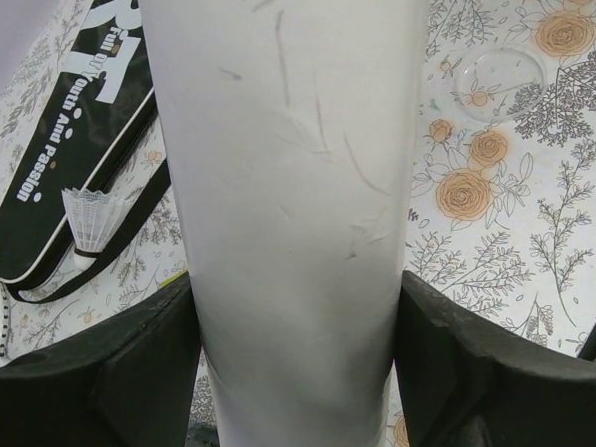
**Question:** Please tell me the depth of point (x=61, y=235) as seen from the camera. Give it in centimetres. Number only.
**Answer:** 44.4

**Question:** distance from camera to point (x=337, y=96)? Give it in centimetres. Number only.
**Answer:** 7.7

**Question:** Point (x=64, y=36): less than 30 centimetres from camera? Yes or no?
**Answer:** no

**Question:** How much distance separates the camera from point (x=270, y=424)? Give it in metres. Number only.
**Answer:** 0.116

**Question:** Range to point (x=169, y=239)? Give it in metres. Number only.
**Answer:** 0.413

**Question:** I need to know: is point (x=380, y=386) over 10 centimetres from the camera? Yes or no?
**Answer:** yes

